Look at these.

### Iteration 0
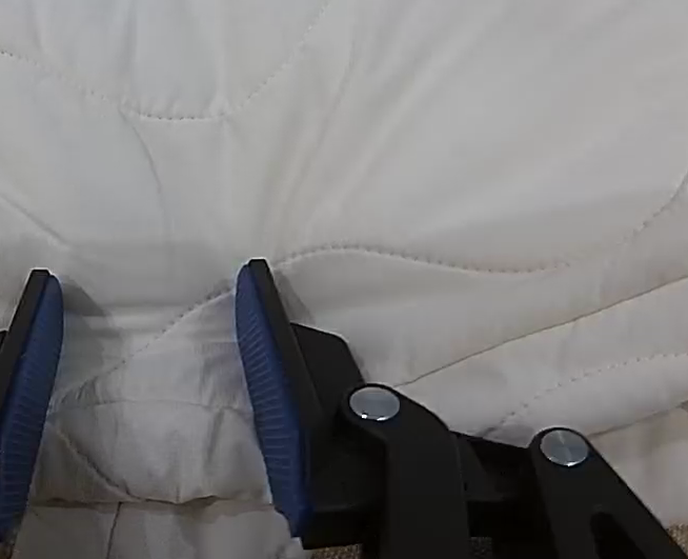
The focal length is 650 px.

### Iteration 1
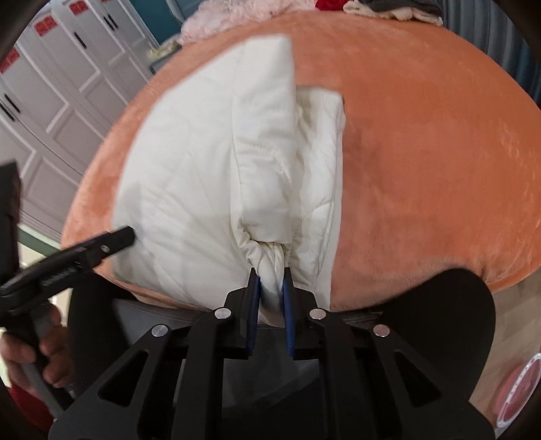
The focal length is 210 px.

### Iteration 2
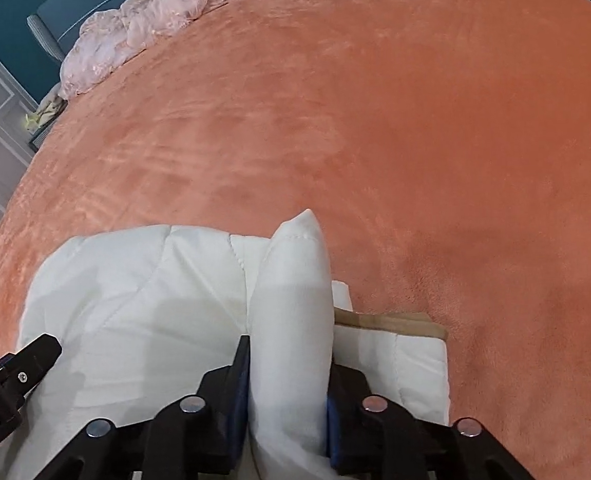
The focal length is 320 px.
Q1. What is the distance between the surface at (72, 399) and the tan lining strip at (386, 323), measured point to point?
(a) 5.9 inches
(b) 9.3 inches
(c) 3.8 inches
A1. (a) 5.9 inches

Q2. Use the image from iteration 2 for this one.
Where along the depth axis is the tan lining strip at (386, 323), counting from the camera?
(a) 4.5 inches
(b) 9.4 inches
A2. (a) 4.5 inches

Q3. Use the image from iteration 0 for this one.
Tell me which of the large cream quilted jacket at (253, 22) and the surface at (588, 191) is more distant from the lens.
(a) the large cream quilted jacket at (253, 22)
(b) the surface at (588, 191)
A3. (a) the large cream quilted jacket at (253, 22)

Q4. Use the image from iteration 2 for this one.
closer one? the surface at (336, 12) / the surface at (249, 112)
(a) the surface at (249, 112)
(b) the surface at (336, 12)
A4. (a) the surface at (249, 112)

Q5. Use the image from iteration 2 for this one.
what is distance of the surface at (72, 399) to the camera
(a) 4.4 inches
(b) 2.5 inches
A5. (a) 4.4 inches

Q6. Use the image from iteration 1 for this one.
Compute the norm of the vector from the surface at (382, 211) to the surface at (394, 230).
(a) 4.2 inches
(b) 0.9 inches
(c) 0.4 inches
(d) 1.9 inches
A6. (b) 0.9 inches

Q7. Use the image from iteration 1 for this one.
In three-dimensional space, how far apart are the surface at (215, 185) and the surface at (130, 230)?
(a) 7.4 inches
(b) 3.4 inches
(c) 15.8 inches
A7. (b) 3.4 inches

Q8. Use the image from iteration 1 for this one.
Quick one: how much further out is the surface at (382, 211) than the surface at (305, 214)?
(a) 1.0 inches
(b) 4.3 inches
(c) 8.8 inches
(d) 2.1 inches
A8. (d) 2.1 inches

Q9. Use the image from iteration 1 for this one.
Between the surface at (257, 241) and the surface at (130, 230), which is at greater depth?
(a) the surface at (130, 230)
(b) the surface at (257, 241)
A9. (a) the surface at (130, 230)

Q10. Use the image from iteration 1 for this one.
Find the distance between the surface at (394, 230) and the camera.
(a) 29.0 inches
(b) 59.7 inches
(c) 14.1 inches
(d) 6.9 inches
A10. (d) 6.9 inches

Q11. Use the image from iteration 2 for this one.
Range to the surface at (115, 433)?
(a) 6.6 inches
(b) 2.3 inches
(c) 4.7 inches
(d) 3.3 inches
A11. (b) 2.3 inches

